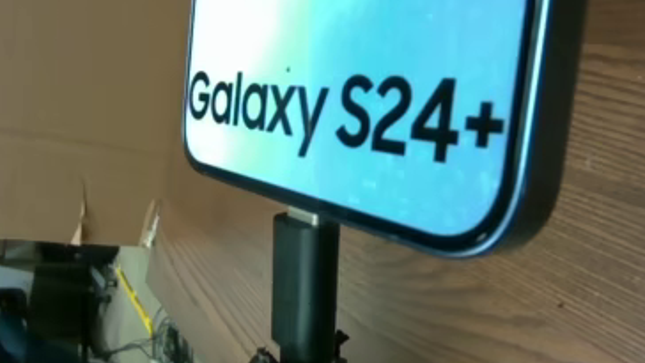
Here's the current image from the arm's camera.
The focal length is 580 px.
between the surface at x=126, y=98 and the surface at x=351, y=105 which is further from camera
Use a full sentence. Ranking the surface at x=126, y=98 and the surface at x=351, y=105 by depth, the farther comes out as the surface at x=126, y=98.
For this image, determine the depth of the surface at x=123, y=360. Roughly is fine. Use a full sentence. The surface at x=123, y=360 sits 323 centimeters from the camera.
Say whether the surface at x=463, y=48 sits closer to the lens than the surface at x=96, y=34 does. Yes.
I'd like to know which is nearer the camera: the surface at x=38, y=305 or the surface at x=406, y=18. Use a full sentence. In the comparison between the surface at x=38, y=305 and the surface at x=406, y=18, the closer to the camera is the surface at x=406, y=18.
